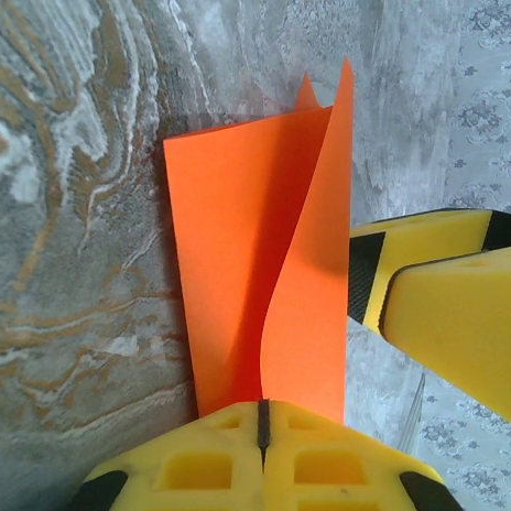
**Question:** To get my fingers lined up with the orange paper at x=259, y=187, which way and how far do I move sideways? Reply in plain English.
**Answer:** Measured left/right from the fingertips, the orange paper at x=259, y=187 sits 0.1 cm left.

**Question:** vertical distance from gripper axis to the orange paper at x=259, y=187 (gripper frame)? Reply in plain English.
**Answer:** The end-effector-frame vertical offset from the gripper line to the orange paper at x=259, y=187 comes out to 4.7 cm up.

**Question:** Measured only along the gripper's pointing direction, how far away from the fingertips is the orange paper at x=259, y=187? Reply in plain English.
**Answer:** Measured along the approach axis, the fingertips are short of the orange paper at x=259, y=187 by 2.0 cm.

